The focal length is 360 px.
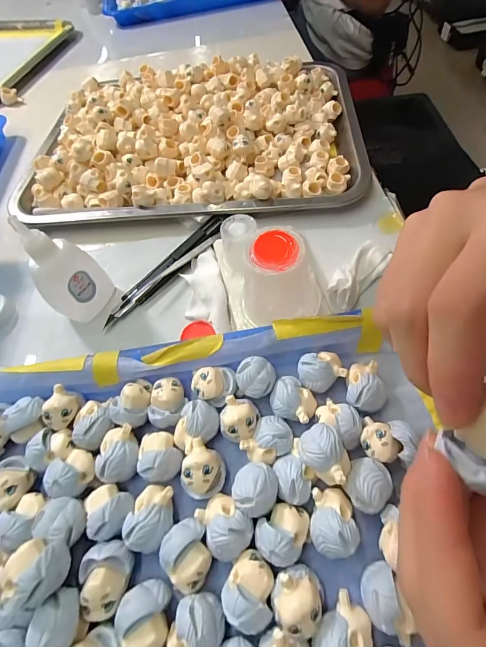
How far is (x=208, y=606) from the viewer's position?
192 mm

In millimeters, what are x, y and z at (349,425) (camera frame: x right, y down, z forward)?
(61, 53, 209)

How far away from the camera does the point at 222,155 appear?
330 millimetres

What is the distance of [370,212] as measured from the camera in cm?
30.7

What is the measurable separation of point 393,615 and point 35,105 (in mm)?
644

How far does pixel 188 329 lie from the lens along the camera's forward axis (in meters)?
0.28

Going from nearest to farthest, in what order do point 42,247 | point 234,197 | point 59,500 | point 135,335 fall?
1. point 59,500
2. point 42,247
3. point 135,335
4. point 234,197

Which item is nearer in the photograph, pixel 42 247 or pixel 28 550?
pixel 28 550

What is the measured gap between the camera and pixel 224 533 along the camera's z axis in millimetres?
197

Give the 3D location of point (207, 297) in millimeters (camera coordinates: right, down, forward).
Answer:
(-26, -24, 280)

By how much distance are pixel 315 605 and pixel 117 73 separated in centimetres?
66.4

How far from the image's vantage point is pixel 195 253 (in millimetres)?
303

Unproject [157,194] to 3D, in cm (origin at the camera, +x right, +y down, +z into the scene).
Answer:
(-8.0, -12.6, 32.7)

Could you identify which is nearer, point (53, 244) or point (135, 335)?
point (53, 244)

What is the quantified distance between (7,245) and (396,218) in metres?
0.37

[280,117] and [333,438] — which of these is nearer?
[333,438]

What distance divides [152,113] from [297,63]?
7.55 inches

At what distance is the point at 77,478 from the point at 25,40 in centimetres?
75.9

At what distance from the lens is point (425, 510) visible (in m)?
0.12

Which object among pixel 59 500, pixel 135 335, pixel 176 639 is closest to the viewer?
pixel 176 639

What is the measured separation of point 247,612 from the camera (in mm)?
184

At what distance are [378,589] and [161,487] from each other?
4.55 inches

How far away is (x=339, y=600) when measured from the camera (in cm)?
18.9
